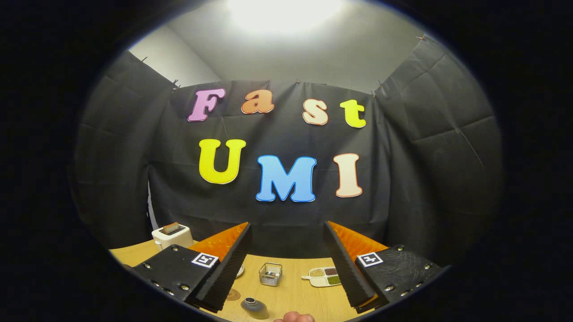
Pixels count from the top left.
Operator: how far is it the point at <360, 192> to the point at <322, 122>
In centimeters, please.
Robot: 56.9cm.
Operator: Can you tell how far the point at <220, 151> is from the camera, in centimeters?
Robot: 84.0cm.
Operator: Say which is more distant from the camera: the point at <329, 62> or the point at <364, 209>.
Robot: The point at <329, 62>.
Operator: How far away does the point at <322, 122> sit from the point where this was shot, in centimeters?
Robot: 90.8cm.
Operator: How much distance separates the camera from the point at <290, 129>, in centimeters?
Robot: 88.4cm.
